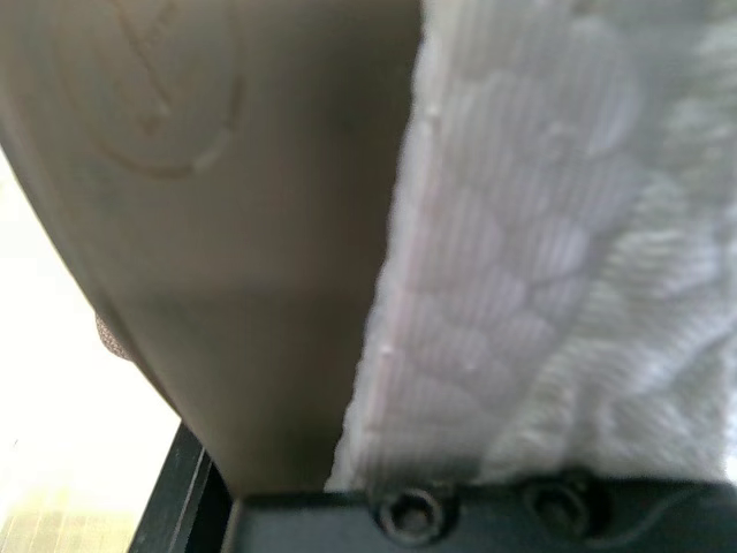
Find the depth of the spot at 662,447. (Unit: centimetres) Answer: about 6.0 centimetres
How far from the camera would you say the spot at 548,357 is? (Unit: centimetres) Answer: about 6.0 centimetres
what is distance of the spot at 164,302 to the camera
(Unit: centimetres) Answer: about 6.5 centimetres
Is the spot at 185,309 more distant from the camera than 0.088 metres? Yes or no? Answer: no
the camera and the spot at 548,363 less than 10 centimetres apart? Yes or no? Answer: yes
